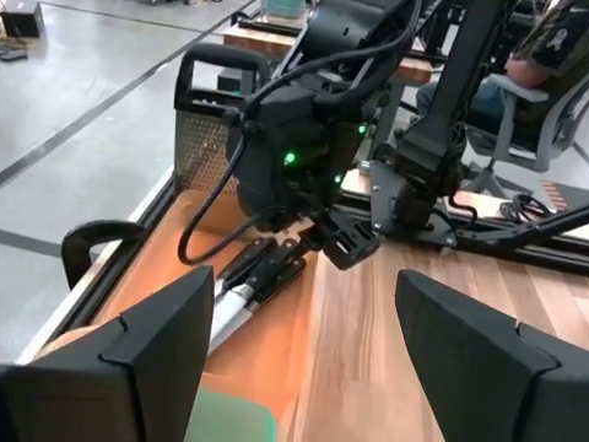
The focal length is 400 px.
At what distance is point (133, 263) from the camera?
1.468 feet

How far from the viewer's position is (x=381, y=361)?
0.44 meters

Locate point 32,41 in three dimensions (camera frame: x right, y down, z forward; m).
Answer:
(-2.375, -1.630, 3.460)

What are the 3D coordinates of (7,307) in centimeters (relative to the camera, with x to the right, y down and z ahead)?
(-99.7, 30.1, 131.5)

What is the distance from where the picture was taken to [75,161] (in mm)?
2083

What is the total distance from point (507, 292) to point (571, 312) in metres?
0.08

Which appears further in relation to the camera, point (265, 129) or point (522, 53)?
point (522, 53)

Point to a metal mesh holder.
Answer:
[205, 135]

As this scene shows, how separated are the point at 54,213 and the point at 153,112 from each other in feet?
3.92

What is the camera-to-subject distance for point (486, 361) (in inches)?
2.76

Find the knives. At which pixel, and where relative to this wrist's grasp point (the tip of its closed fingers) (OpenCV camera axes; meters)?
[260,276], offset (-0.046, 0.048, 0.377)

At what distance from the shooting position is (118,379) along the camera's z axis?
54 millimetres

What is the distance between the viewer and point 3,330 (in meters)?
1.25

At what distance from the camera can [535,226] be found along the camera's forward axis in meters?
0.62

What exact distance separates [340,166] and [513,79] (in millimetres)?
1756

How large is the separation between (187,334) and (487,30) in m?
0.50

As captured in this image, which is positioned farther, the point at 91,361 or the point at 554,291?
the point at 554,291

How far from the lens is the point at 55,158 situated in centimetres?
206.6

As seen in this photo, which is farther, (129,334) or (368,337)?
(368,337)
